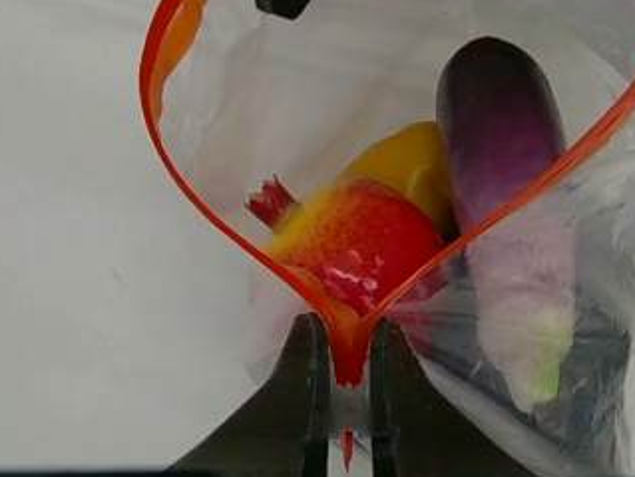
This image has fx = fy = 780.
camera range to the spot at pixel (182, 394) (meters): 0.43
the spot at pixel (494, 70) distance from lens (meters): 0.29
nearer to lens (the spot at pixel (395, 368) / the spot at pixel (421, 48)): spot at pixel (395, 368)
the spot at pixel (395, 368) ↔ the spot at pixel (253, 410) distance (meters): 0.03
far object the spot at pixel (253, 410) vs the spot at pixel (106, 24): spot at pixel (106, 24)
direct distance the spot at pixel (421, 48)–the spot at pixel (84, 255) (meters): 0.23
